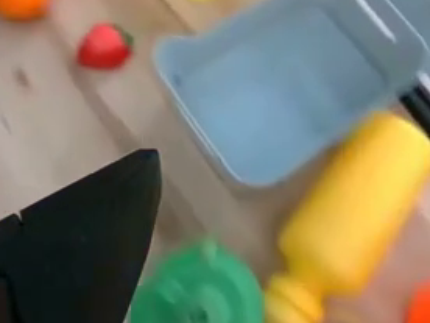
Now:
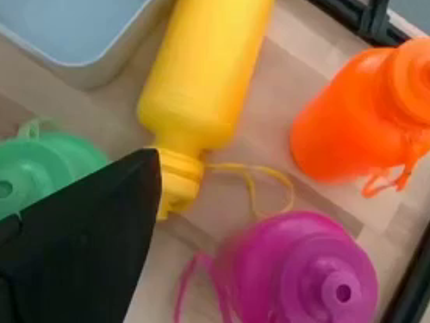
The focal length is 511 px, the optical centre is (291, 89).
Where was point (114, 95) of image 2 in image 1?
[258, 208]
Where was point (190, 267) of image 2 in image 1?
out of view
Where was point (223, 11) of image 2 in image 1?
[387, 171]
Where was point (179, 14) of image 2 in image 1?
[345, 160]
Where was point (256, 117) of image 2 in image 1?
[379, 274]
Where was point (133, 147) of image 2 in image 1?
[260, 263]
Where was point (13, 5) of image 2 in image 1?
[202, 99]
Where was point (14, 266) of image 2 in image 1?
on the gripper
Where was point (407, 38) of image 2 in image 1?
out of view
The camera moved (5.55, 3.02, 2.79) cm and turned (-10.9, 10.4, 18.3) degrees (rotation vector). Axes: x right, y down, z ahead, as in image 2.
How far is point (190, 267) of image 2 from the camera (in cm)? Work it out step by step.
In image 1: out of view, so can't triangulate
Depth by eye ≈ 37.4 cm
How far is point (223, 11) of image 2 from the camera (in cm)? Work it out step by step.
In image 1: (387, 171)
Lens distortion: small
Without the rotation = (387, 171) rotated by (10.9, -10.4, -18.3) degrees = (299, 55)
Disparity in x = 299 - 223 = 76 px
Pixels from centre = 299 - 291 = 8 px
Depth = (focal length × move right - pixels from centre × move ahead) / disparity = (511 × 5.55 - 8 × 2.79) / 76 = (2836.05 - 22.32) / 76 = 2813.73 / 76 = 37.0 cm
